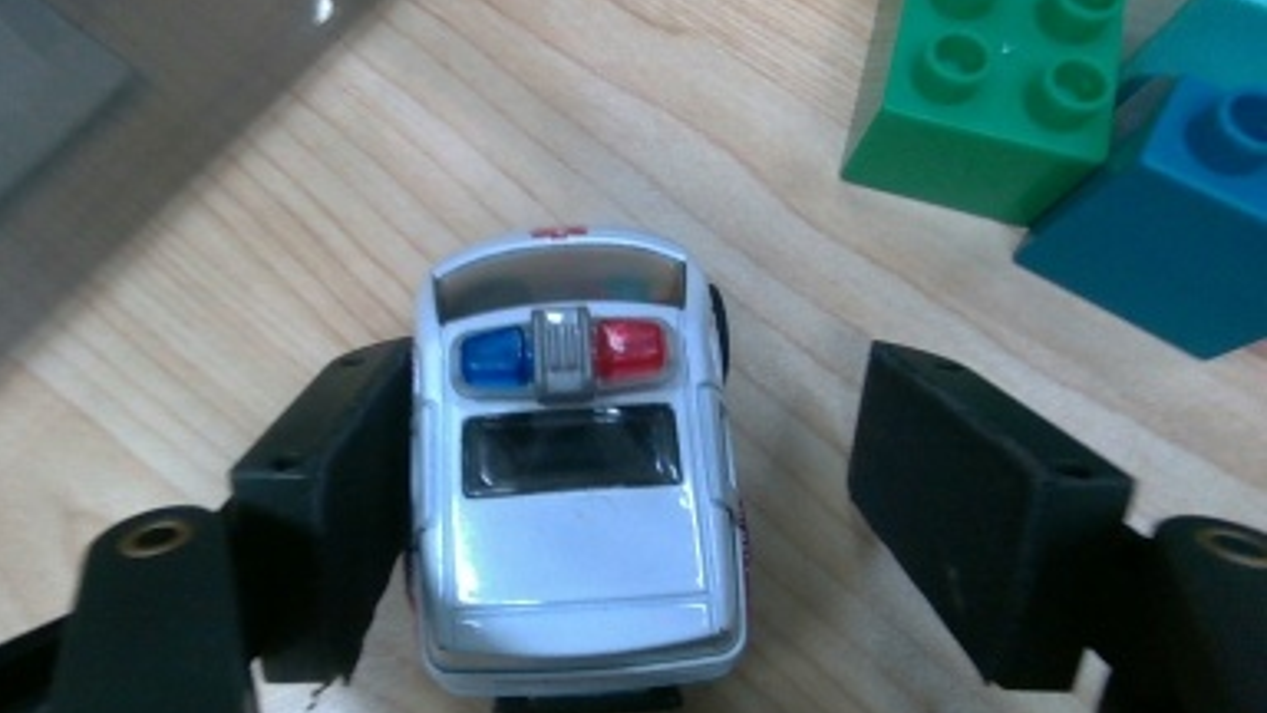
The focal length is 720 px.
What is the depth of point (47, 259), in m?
0.12
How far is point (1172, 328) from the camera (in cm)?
10.8
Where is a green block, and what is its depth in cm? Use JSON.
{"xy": [988, 90], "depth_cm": 10.4}
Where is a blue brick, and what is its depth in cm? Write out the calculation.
Position in the image: (1153, 239)
Endpoints: (1141, 87), (1141, 325)
Apparent size = 325 - 87 = 238 px
Real size: about 3.5 cm
Distance = focal length * real size / apparent size = 720 * 3.5 / 238 = 10.6 cm
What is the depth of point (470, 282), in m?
0.09
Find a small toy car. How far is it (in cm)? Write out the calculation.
Position in the image: (579, 546)
Endpoints: (577, 229), (577, 694)
Apparent size = 694 - 229 = 465 px
Real size: about 5.1 cm
Distance = focal length * real size / apparent size = 720 * 5.1 / 465 = 7.9 cm
